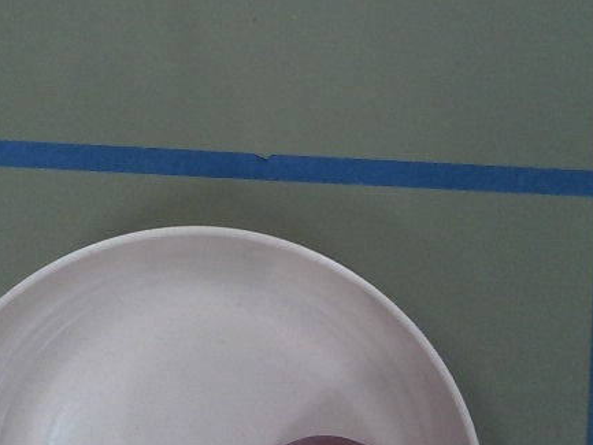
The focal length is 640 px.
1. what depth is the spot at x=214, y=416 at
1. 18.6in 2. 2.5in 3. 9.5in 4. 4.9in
3
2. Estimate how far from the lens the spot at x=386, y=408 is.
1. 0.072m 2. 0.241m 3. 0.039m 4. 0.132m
2
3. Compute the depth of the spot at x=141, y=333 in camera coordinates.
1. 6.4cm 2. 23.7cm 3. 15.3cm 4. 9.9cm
2
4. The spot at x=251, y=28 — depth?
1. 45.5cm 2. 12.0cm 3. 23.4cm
3
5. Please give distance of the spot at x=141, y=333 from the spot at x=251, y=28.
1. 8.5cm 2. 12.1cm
2
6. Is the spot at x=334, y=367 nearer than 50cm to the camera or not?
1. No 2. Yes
2
